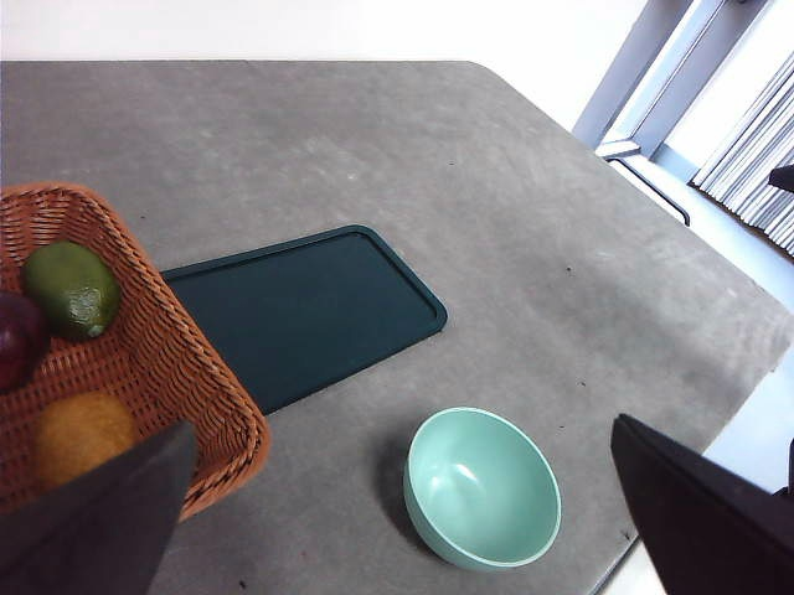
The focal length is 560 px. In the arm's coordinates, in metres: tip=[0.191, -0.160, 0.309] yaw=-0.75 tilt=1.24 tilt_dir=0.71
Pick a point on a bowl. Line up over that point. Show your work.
Bowl: pixel (480, 490)
Where the gripper would land: below the image
Offset right in the image ≈ 0.149 m
Offset up in the image ≈ 0.170 m
Image right, in the arm's axes = (cos(yaw), sin(yaw)) = (cos(-0.75), sin(-0.75)) = (0.732, -0.682)
Image up, in the arm's axes = (-sin(yaw), cos(yaw)) = (0.682, 0.732)
Move = offset right × image right + offset up × image up = 0.149 × (0.732, -0.682) + 0.170 × (0.682, 0.732) = (0.225, 0.023) m
Target = tip + move = (0.191, -0.160) + (0.225, 0.023) = (0.416, -0.137) m
Distance to move = √(0.225² + 0.023²) = 0.226 m
Lined up before the move (within 0.02 m)? 0.226 ≥ 0.02, so no
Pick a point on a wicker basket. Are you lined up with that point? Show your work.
Wicker basket: pixel (153, 358)
Where the gripper would land: below the image
Offset right in the image ≈ -0.116 m
Offset up in the image ≈ 0.207 m
Image right, in the arm's axes = (cos(yaw), sin(yaw)) = (cos(-0.75), sin(-0.75)) = (0.732, -0.682)
Image up, in the arm's axes = (-sin(yaw), cos(yaw)) = (0.682, 0.732)
Move = offset right × image right + offset up × image up = -0.116 × (0.732, -0.682) + 0.207 × (0.682, 0.732) = (0.056, 0.231) m
Target = tip + move = (0.191, -0.160) + (0.056, 0.231) = (0.247, 0.071) m
Distance to move = √(0.056² + 0.231²) = 0.238 m
Lined up (within 0.02 m)? 0.238 ≥ 0.02, so no
